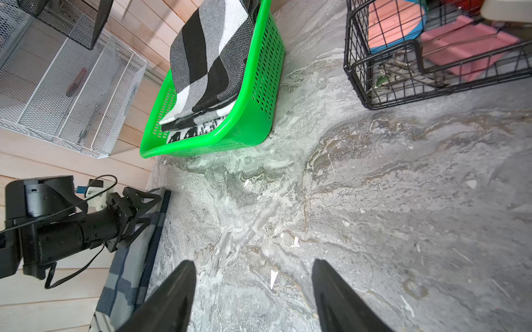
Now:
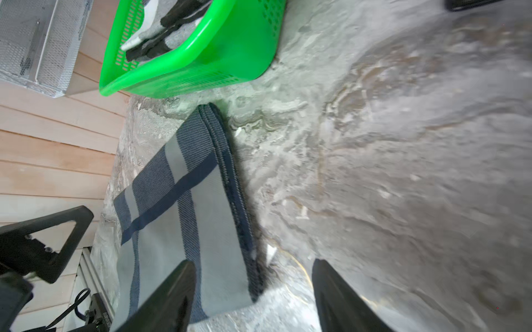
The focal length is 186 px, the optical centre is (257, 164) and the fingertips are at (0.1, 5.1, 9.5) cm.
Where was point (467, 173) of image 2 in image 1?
[390, 207]
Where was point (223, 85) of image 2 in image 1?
[235, 149]
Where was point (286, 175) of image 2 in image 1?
[282, 214]
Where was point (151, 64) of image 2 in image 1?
[188, 141]
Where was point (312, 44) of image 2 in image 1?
[295, 123]
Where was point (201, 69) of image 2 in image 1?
[221, 141]
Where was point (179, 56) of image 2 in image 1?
[211, 138]
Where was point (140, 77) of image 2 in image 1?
[178, 148]
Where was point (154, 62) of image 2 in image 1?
[191, 139]
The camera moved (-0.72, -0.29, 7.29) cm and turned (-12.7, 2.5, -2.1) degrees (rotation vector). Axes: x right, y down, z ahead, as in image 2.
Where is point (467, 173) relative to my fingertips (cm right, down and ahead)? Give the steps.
Match in image 1: (390, 207)
Lens distortion: small
Without the rotation = (390, 207) rotated by (12.7, -2.5, 2.1) degrees = (374, 169)
Parallax in x = 374 − 467 = -93 px
Pixels from centre = 374 − 257 = 117 px
Depth = (focal length × move right − pixels from centre × move ahead) ÷ parallax = (186 × (-0.72) − 117 × 7.29) ÷ (-93) = (-133.92 − 852.93) ÷ (-93) = -986.85 ÷ (-93) = 10.6 cm
Right of the camera = (x − centre x) × depth ÷ focal length = (467 − 257) × 10.6 ÷ 186 = 12.0 cm
Down from the camera = (y − centre y) × depth ÷ focal length = (173 − 164) × 10.6 ÷ 186 = 0.5 cm
Offset = (right, down, depth) − fingertips = (12.0, 0.5, 10.6) − (0.1, 5.1, 9.5) = (11.9, -4.6, 1.1) cm
If I closed now, would that point be between the fingertips? no
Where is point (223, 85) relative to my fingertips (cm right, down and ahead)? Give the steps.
Match in image 1: (235, 149)
Lens distortion: small, but non-square pixels can throw off triangulation
Depth by eye ≈ 25.4 cm
Right of the camera ≈ -4.6 cm
Down from the camera ≈ -10.0 cm
Offset = (right, down, depth) − fingertips = (-4.6, -10.0, 25.4) − (0.1, 5.1, 9.5) = (-4.7, -15.1, 15.9) cm
If I closed now, would that point be between the fingertips? no
